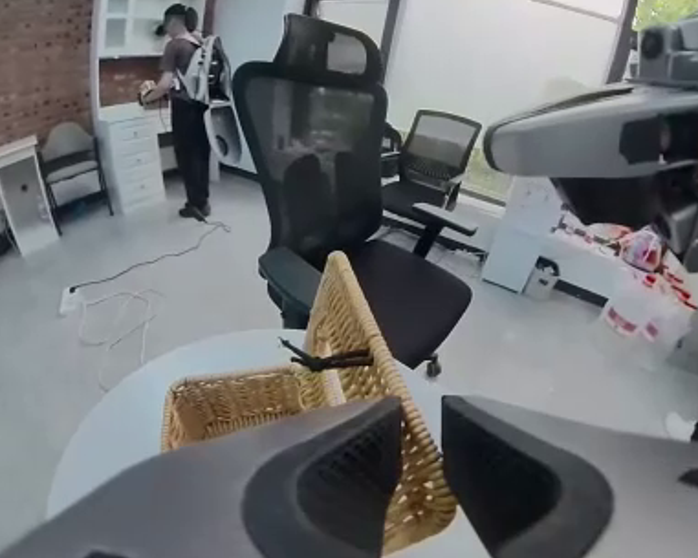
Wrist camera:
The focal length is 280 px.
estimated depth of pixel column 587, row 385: 1.050 m
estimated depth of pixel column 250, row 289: 1.558 m
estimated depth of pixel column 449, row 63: 1.683 m
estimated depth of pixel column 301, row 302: 0.504 m
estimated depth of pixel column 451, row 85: 1.764 m
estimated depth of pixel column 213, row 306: 1.435 m
